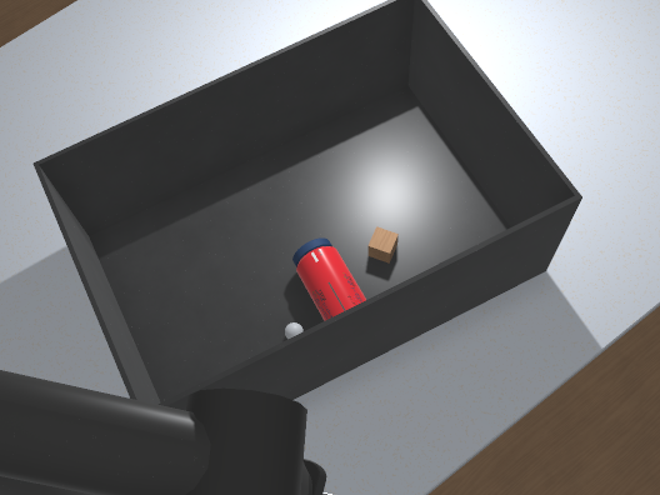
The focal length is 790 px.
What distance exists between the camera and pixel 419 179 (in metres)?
1.275

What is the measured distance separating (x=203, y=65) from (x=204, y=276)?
1.354ft

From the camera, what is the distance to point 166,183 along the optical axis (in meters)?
1.242

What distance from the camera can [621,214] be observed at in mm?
1236

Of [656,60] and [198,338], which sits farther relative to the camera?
[656,60]

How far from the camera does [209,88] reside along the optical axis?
1.109m

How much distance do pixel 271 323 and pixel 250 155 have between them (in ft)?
0.955

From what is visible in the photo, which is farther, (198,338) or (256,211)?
(256,211)

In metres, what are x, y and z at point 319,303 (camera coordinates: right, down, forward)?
(-0.016, 0.080, 1.135)

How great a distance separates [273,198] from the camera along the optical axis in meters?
1.272

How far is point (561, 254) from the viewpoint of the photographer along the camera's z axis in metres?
1.211

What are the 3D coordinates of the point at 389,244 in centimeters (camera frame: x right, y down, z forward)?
(8.7, -0.4, 118.8)

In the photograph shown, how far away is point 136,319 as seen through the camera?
3.902ft

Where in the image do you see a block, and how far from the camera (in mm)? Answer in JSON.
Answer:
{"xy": [383, 244], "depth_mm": 1189}

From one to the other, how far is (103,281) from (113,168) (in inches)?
6.60

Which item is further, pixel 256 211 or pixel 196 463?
pixel 256 211

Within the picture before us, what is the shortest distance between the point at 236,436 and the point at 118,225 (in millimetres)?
825

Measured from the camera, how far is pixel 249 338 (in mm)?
1169

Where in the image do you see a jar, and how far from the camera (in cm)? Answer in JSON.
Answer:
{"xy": [326, 278], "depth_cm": 113.3}
